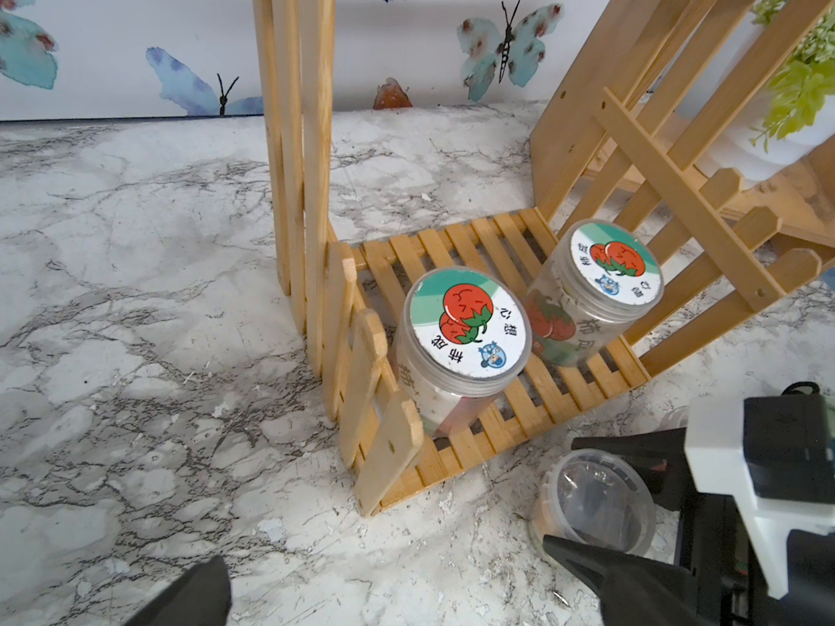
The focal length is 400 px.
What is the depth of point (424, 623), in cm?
26.6
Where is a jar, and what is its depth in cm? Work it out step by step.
Pixel: (462, 344)
Endpoints: (404, 302), (499, 392)
Size in pixels = √((499 − 404)² + (392 − 302)²) = 131 px
Actual size ≈ 7.5 cm
Depth = focal length × actual size ÷ size in pixels = 400 × 7.5 ÷ 131 = 22.9 cm
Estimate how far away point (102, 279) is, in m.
0.32
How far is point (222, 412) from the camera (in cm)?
29.5
